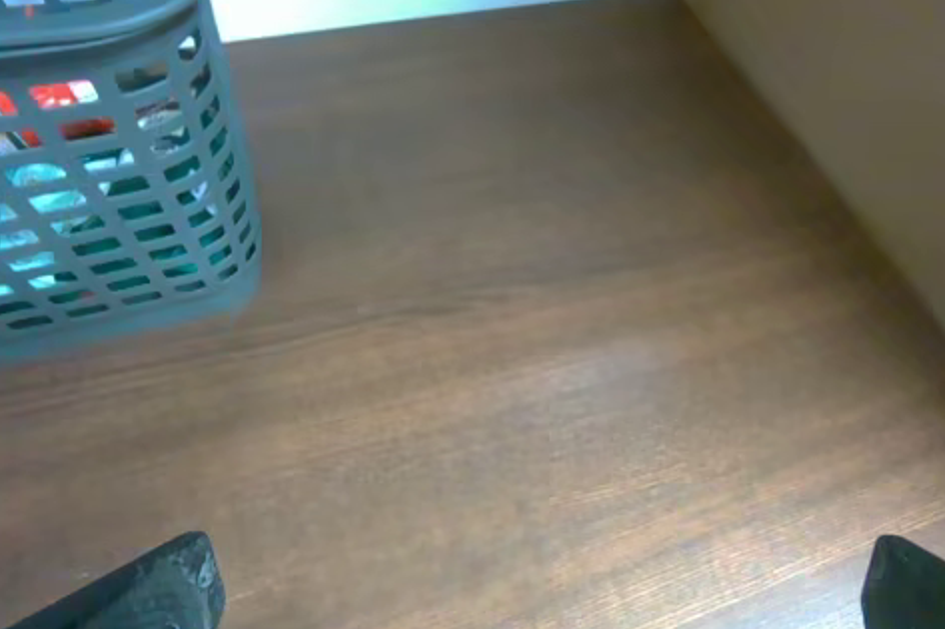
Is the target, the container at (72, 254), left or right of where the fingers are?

left

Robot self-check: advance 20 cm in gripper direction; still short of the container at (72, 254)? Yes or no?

yes

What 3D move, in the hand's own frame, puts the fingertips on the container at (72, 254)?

left 30.0 cm, then down 5.4 cm, then forward 31.6 cm

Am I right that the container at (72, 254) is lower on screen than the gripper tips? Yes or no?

no

